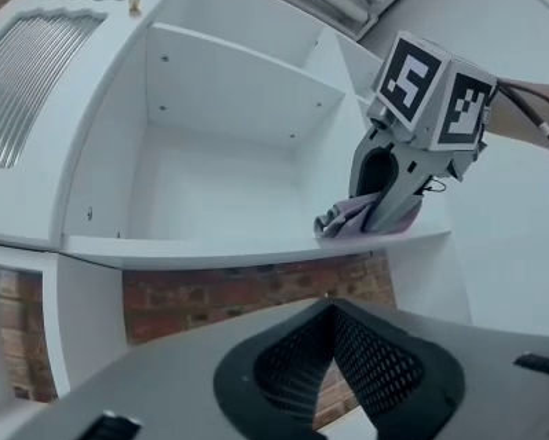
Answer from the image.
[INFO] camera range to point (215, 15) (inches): 17
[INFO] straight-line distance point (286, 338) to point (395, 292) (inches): 26
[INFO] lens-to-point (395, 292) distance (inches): 23
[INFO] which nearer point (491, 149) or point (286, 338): point (286, 338)
